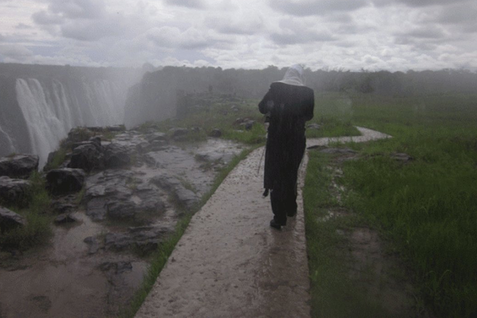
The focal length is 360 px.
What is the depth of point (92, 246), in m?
6.168
